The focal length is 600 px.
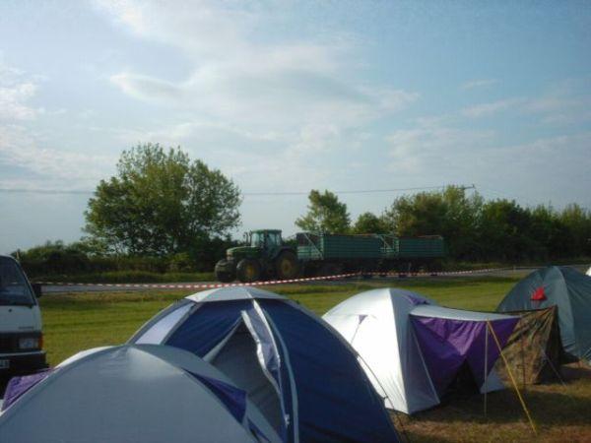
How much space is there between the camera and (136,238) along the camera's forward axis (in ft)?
146

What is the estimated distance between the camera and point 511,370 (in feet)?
30.6

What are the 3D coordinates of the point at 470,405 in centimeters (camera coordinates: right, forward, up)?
(241, 820, -253)

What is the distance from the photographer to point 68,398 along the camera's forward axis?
4090mm

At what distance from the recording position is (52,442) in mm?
3855

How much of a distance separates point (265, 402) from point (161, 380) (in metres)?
2.32

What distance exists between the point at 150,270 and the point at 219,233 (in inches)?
374

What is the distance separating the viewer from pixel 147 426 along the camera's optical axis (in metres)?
4.06

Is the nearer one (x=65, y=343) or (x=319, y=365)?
(x=319, y=365)

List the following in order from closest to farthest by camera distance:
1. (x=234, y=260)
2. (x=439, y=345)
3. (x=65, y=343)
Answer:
(x=439, y=345) → (x=65, y=343) → (x=234, y=260)

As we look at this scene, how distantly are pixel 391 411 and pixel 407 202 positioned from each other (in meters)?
42.8

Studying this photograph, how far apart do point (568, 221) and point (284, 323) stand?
69267 millimetres

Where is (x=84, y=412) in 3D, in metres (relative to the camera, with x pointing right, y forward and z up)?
(-1.43, 4.02, -1.29)

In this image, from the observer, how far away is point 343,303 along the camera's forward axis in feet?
30.1

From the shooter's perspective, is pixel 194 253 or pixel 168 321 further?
pixel 194 253

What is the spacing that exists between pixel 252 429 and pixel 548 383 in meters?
6.34

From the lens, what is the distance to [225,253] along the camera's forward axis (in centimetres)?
4144

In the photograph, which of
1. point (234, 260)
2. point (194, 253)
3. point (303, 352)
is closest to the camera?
point (303, 352)

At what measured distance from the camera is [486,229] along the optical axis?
5625 centimetres

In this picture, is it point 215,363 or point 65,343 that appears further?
point 65,343

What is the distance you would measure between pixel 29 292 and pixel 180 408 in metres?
5.28

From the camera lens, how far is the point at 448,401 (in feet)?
26.7

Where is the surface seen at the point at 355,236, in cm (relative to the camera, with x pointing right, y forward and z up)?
(331, 3309, -85)
